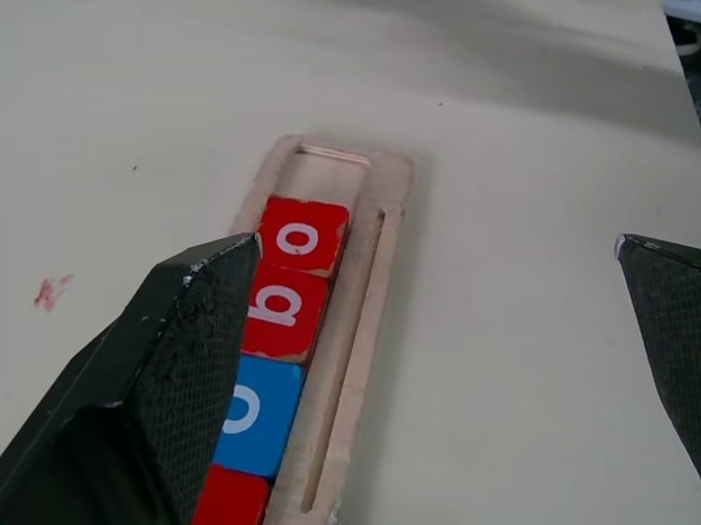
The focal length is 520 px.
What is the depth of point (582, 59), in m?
0.28
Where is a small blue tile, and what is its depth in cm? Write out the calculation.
Location: (267, 391)
Edge pixels: (244, 471), (274, 360)
Size in the image = sqrt((274 - 244)^2 + (471 - 360)^2) = 115 px
Physical size: about 3.0 cm
Distance = focal length * physical size / size in the image = 520 * 3.0 / 115 = 13.6 cm
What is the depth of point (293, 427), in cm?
14.5
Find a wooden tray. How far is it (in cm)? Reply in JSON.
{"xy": [369, 182], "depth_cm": 20.6}
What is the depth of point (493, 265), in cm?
19.1
